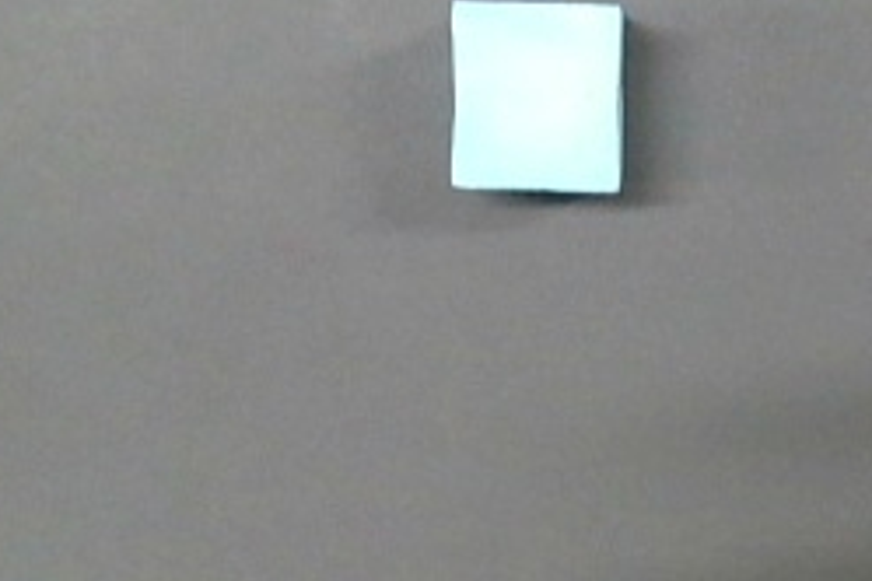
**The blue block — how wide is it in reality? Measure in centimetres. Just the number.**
5.5

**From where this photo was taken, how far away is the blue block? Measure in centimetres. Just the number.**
45.8

